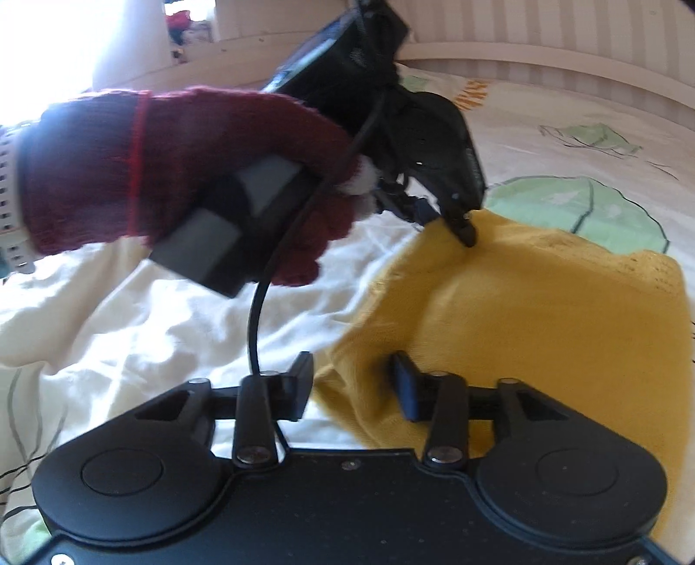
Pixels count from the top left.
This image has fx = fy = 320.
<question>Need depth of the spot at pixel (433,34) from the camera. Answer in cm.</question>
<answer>Roughly 93.3 centimeters from the viewpoint.</answer>
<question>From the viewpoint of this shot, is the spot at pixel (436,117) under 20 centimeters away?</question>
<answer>yes</answer>
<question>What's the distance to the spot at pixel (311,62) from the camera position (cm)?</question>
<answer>It's 11.9 centimeters away.</answer>
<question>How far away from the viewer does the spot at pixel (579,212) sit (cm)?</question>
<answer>The spot at pixel (579,212) sits about 28.4 centimeters away.</answer>
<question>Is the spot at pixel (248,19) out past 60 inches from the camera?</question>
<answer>no</answer>
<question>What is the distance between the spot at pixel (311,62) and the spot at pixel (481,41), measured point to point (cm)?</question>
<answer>About 115.3 centimeters.</answer>
